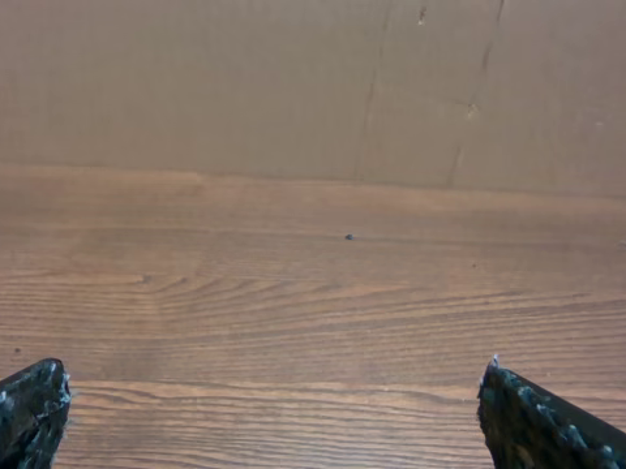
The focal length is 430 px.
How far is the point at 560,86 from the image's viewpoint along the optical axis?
60.8 cm

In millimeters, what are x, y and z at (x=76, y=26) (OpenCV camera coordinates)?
(-292, -257, 500)

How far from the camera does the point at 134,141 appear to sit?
1.889ft

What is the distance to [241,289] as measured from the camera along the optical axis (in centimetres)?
38.6

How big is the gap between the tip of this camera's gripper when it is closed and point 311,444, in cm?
19.5

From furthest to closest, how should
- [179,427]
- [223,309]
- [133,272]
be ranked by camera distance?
[133,272], [223,309], [179,427]

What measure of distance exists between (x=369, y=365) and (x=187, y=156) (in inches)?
16.06

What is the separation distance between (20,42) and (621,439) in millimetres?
658

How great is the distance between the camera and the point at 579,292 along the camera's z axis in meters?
0.453

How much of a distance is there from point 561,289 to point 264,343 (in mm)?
319

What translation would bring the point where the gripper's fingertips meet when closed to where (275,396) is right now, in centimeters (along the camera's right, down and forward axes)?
(-1.8, 7.9, 19.7)

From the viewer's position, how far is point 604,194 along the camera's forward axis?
2.301 ft

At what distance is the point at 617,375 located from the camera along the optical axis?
0.354m

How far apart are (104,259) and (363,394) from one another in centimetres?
27.1

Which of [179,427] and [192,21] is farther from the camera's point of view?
[192,21]

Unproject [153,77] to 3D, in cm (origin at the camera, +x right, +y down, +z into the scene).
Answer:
(-20.9, -20.6, 54.0)

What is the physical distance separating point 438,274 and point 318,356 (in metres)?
0.183

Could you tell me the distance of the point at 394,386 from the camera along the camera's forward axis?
1.029 ft

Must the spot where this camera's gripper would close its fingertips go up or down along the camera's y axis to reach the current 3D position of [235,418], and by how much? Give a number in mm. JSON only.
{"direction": "down", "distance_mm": 86}

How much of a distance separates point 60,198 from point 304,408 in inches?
15.72

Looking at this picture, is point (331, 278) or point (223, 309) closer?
point (223, 309)

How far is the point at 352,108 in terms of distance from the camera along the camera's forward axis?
59.0cm

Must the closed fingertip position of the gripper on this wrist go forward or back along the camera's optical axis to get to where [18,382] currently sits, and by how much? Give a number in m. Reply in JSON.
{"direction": "back", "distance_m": 0.021}

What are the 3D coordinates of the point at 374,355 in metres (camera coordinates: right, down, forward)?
(0.048, 0.095, 0.338)

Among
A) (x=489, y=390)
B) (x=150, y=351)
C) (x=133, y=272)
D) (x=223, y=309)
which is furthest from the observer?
(x=133, y=272)

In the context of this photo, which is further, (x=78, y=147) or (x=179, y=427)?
(x=78, y=147)

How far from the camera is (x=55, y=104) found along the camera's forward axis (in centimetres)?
54.1
